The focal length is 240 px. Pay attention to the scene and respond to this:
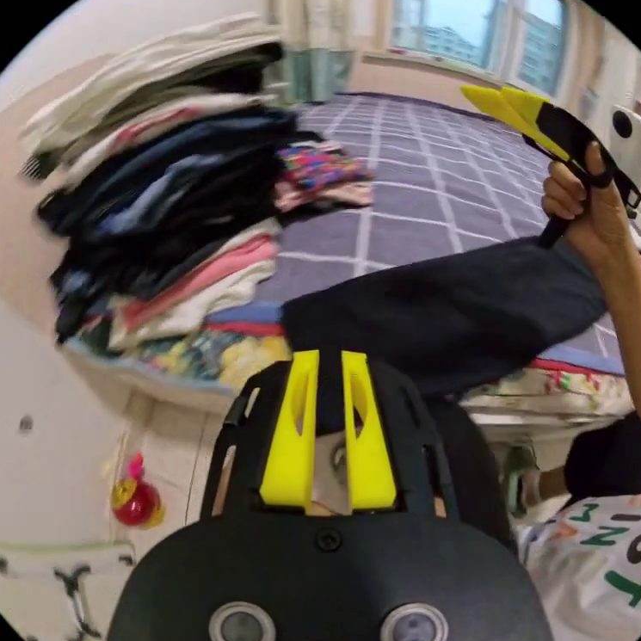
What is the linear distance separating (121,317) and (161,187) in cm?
22.9

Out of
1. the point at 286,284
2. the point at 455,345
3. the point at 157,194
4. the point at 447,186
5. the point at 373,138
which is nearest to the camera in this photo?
the point at 157,194

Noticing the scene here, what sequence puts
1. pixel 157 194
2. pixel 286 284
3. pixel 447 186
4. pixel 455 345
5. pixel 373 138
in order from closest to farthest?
pixel 157 194
pixel 455 345
pixel 286 284
pixel 447 186
pixel 373 138

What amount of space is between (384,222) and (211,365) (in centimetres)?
46.4

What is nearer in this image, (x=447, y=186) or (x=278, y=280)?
(x=278, y=280)

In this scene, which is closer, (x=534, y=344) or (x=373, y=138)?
(x=534, y=344)

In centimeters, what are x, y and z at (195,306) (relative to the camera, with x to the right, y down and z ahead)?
(-20.9, -2.7, 37.9)

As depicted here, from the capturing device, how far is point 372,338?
35.6 cm

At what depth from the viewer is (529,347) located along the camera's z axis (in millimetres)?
327

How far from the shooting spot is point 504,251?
0.469 metres

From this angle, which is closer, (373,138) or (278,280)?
(278,280)

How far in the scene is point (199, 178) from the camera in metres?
0.301

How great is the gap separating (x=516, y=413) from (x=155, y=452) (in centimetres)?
126.9

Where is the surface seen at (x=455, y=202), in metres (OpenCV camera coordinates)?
(0.374, -0.347, 0.586)

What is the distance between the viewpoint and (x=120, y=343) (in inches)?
14.47

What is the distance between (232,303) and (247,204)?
0.551 ft

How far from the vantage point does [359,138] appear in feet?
2.960

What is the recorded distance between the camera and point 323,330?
367 millimetres

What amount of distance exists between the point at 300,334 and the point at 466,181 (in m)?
0.793

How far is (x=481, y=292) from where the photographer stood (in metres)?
0.395

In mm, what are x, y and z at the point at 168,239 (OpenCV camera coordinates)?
(-225, -125, 313)

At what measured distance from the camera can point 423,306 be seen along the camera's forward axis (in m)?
0.378

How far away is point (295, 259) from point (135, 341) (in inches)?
13.41
